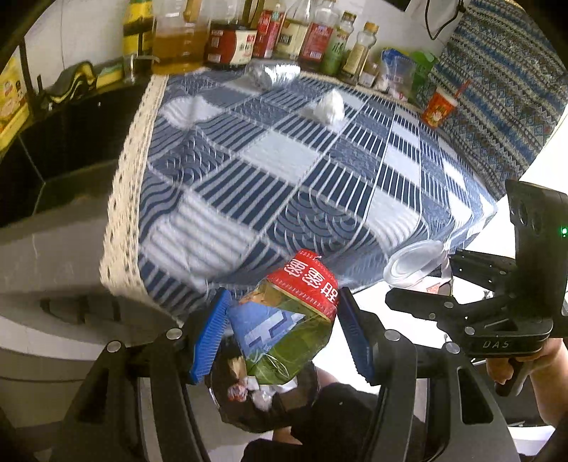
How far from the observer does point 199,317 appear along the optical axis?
0.280ft

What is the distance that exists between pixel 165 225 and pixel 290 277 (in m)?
0.110

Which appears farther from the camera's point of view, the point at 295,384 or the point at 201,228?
the point at 295,384

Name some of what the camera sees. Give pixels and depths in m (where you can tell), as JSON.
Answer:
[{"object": "sink", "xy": [53, 149]}, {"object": "crumpled white tissue", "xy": [328, 106], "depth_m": 0.268}, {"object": "black trash bag", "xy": [262, 397], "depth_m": 0.417}, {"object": "red paper cup", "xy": [438, 110], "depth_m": 0.459}, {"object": "crumpled snack wrapper", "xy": [294, 320], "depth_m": 0.099}, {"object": "silver foil bag", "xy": [269, 72], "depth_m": 0.277}]

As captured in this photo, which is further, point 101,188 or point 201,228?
point 101,188

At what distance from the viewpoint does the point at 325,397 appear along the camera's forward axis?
41.0 centimetres

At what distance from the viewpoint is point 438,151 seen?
1.365ft

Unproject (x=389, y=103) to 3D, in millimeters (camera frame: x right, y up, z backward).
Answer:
(290, 373, -480)

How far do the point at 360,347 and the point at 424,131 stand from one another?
0.614 metres

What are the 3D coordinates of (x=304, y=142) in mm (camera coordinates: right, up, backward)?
(24, 121, -261)

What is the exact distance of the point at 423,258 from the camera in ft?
0.452

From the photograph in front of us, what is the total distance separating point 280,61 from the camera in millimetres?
291

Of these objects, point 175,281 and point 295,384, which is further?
point 295,384

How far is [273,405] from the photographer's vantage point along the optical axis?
1.384ft

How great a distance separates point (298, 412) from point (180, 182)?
1.693 feet

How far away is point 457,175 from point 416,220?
0.308 meters

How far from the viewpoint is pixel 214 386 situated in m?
0.364

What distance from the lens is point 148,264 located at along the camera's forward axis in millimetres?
141
